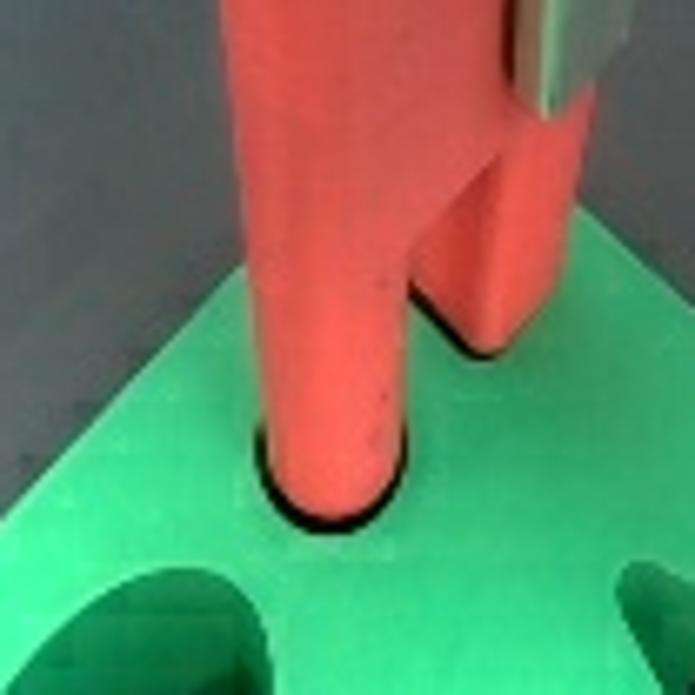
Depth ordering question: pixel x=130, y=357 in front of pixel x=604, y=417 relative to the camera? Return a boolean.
false
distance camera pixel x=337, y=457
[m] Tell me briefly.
Approximately 0.168 meters.
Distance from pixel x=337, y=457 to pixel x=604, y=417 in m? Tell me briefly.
0.055 meters or so.
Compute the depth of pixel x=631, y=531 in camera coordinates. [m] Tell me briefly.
Its depth is about 0.183 meters.
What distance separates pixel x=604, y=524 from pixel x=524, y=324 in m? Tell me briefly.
Around 0.032 meters.
